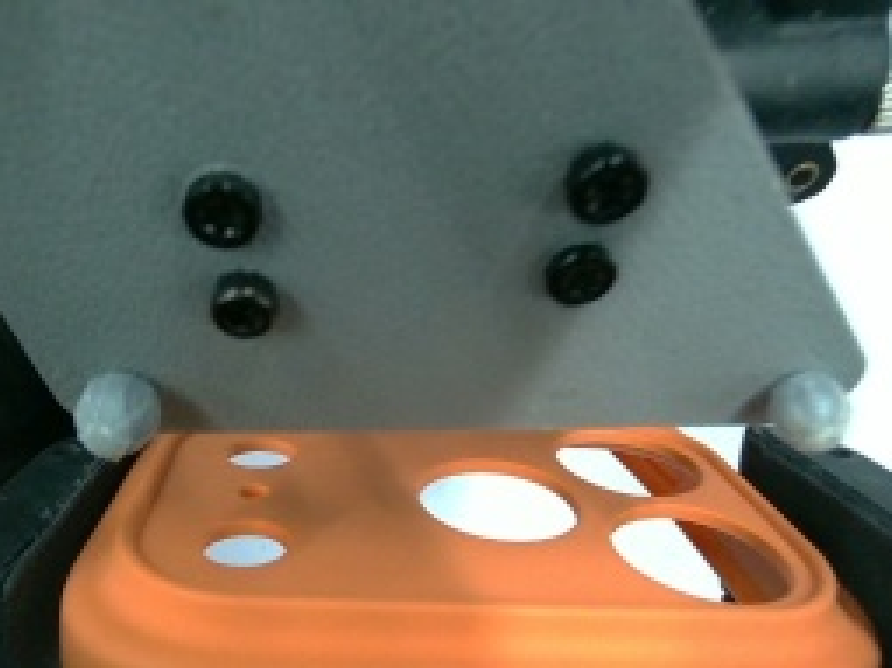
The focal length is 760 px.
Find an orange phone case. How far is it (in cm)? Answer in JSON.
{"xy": [414, 655], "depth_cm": 5.6}
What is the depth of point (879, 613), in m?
0.067
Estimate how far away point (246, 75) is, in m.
0.045
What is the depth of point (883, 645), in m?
0.067
